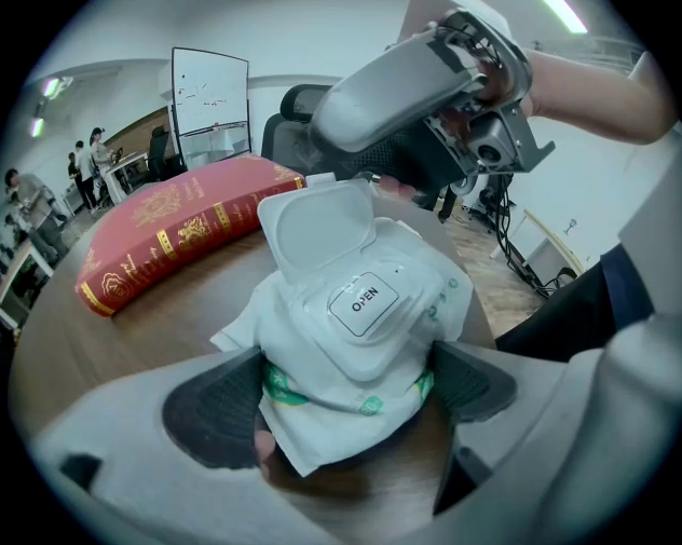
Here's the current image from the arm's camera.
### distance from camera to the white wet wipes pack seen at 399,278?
11 cm.

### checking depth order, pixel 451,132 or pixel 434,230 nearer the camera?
Pixel 451,132.

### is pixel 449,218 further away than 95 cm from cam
Yes.

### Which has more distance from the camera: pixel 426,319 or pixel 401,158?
Pixel 401,158.

